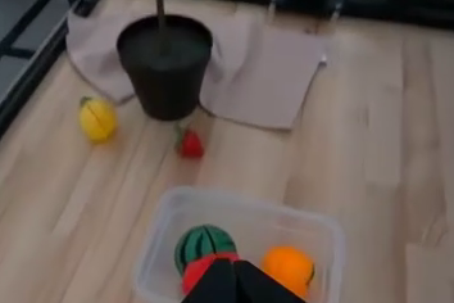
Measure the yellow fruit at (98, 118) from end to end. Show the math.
Actual span ≈ 5.4 cm
Endpoints: (98, 99), (98, 141)
Apparent span = 141 - 99 = 42 px
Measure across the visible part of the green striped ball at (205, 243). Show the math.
Actual span ≈ 5.5 cm
Endpoints: (174, 256), (227, 235)
Apparent span = √((227 - 174)² + (256 - 235)²) = 57 px
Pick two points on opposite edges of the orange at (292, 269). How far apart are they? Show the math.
Actual span ≈ 4.8 cm
Endpoints: (268, 251), (309, 281)
Apparent span = √((309 - 268)² + (281 - 251)²) = 51 px
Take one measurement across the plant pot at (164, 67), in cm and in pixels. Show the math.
Actual span ≈ 10.0 cm
Endpoints: (123, 68), (205, 68)
Apparent span = 205 - 123 = 82 px
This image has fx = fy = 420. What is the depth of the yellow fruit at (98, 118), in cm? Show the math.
Distance from the camera = focal length · actual span / apparent span = 420 · 5.4 / 42 = 54.0 cm
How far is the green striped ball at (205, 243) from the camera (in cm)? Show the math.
Distance from the camera = focal length · actual span / apparent span = 420 · 5.5 / 57 = 40.5 cm
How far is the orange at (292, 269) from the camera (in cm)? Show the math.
Distance from the camera = focal length · actual span / apparent span = 420 · 4.8 / 51 = 39.5 cm
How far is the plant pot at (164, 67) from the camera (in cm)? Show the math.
Distance from the camera = focal length · actual span / apparent span = 420 · 10.0 / 82 = 51.2 cm
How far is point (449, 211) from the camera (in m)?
0.490
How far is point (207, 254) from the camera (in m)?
0.388
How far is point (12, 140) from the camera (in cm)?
55.7
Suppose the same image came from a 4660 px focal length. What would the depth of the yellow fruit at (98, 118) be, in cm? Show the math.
Distance from the camera = focal length · actual span / apparent span = 4660 · 5.4 / 42 = 599.1 cm
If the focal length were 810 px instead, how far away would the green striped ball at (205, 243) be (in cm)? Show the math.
Distance from the camera = focal length · actual span / apparent span = 810 · 5.5 / 57 = 78.2 cm
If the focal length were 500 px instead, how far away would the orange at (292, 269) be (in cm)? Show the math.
Distance from the camera = focal length · actual span / apparent span = 500 · 4.8 / 51 = 47.1 cm
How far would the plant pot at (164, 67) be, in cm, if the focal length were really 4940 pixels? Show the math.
Distance from the camera = focal length · actual span / apparent span = 4940 · 10.0 / 82 = 602.4 cm
